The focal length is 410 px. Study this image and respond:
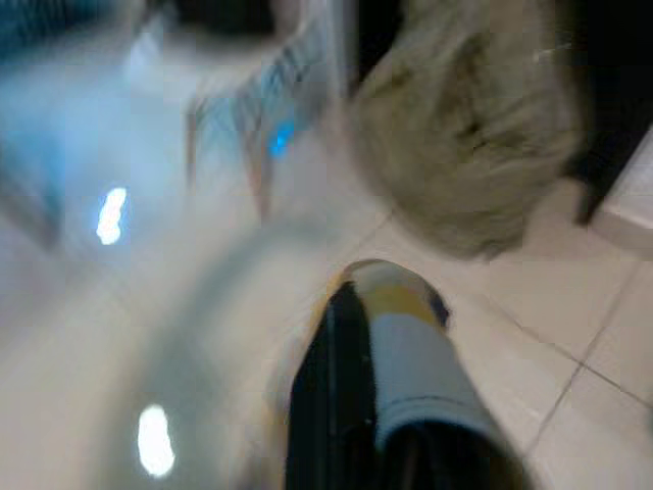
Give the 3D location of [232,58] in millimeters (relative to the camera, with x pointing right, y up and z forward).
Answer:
(-202, 382, 879)

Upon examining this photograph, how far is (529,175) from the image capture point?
0.802 meters

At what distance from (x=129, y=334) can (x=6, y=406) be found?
28.1 centimetres

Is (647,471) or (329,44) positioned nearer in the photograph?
(647,471)

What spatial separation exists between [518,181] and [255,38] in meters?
0.657

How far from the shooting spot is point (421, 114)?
941 mm

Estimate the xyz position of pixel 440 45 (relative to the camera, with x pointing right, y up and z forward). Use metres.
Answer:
(0.225, 0.379, 0.813)

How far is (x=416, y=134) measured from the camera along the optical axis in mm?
952

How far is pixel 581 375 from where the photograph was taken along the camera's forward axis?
834mm

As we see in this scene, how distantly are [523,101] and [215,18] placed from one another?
0.703 meters

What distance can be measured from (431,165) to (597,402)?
58.4 cm

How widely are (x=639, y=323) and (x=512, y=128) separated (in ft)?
1.678

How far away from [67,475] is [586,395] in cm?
104.5

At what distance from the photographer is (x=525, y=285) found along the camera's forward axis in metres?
0.942

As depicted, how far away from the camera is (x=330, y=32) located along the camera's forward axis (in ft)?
3.120

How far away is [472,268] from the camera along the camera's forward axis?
38.47 inches

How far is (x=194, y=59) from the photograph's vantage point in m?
0.896

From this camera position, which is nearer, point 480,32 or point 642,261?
point 480,32

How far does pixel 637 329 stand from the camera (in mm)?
871

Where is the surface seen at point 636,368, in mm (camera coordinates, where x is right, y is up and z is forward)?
(631, -267, 833)
